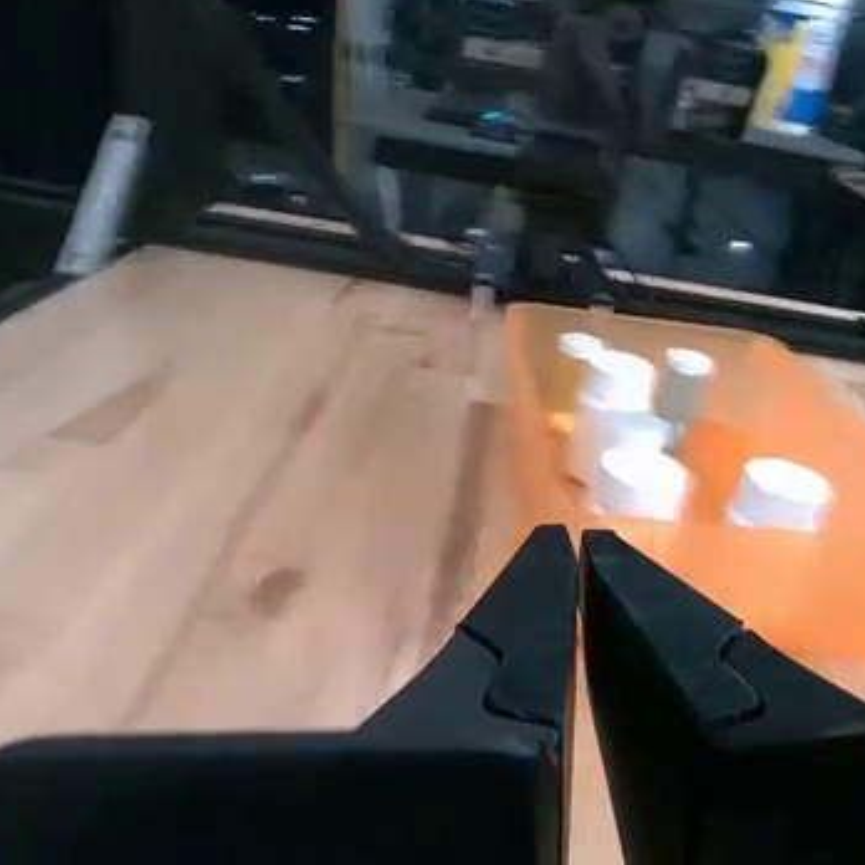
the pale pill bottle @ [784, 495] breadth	3.9 cm
